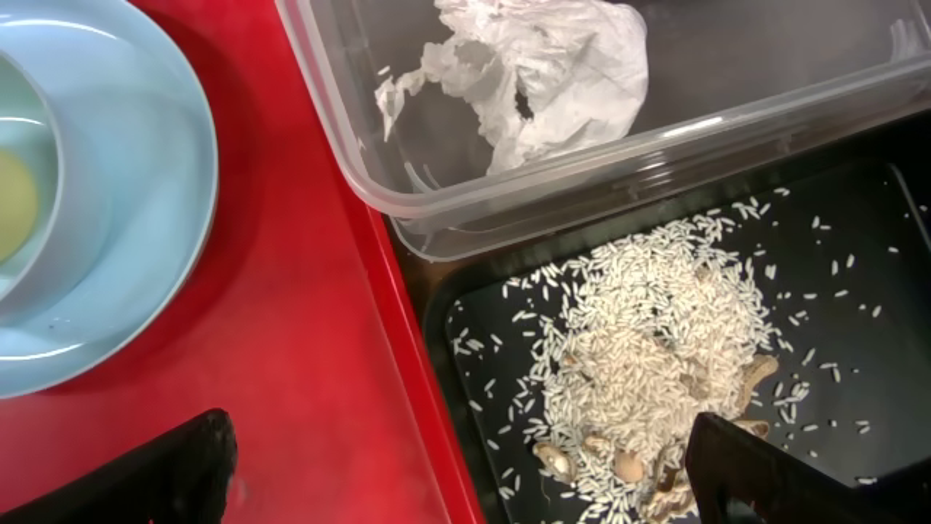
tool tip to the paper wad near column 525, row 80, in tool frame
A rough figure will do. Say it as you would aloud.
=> right by two centimetres, up by six centimetres, forward by twelve centimetres
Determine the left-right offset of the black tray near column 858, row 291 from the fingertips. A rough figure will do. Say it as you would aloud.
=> right by twenty centimetres
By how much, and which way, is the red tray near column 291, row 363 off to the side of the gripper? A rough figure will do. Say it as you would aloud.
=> left by eight centimetres
